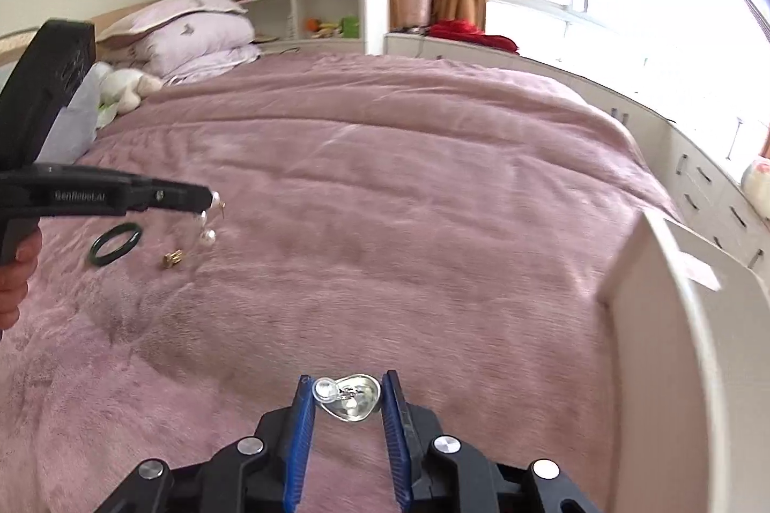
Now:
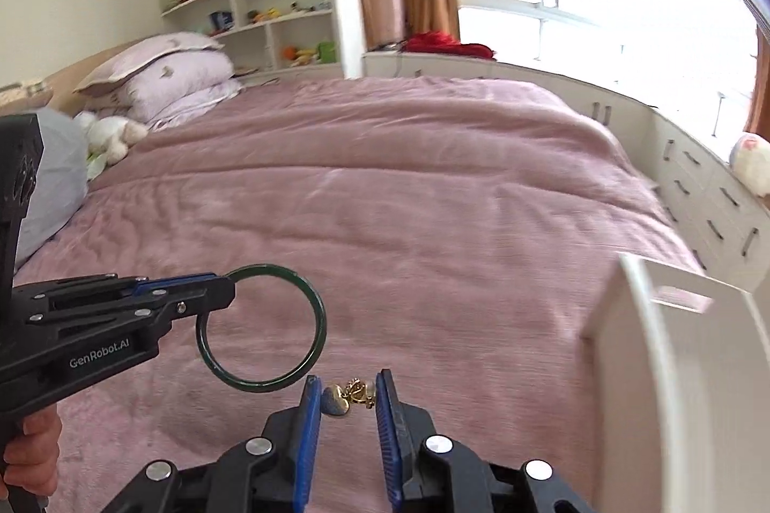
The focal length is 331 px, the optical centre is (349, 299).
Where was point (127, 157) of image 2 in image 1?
[139, 108]
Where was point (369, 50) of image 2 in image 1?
[392, 30]
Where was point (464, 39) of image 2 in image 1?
[488, 31]
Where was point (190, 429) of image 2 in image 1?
[171, 353]
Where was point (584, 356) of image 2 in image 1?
[601, 316]
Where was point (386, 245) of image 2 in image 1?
[400, 191]
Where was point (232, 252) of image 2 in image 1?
[240, 187]
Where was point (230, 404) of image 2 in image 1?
[219, 327]
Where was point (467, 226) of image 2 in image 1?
[483, 184]
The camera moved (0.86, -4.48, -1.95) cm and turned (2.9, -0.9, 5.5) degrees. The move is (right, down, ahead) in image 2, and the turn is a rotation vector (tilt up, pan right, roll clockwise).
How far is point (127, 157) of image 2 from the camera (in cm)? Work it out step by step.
Same point in image 1: (139, 108)
Lens distortion: too large to triangulate
Estimated depth ≈ 85.0 cm
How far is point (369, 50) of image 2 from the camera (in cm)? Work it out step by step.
Same point in image 1: (392, 30)
Lens distortion: too large to triangulate
Estimated depth ≈ 153.4 cm
